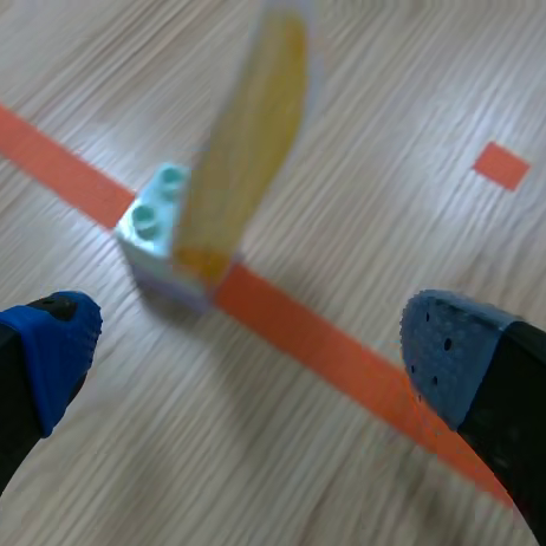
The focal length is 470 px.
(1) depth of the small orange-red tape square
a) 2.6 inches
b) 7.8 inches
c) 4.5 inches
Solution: b)
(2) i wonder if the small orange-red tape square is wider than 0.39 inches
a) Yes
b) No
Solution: a)
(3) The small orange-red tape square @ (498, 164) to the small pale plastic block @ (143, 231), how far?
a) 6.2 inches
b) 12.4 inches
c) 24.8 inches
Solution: a)
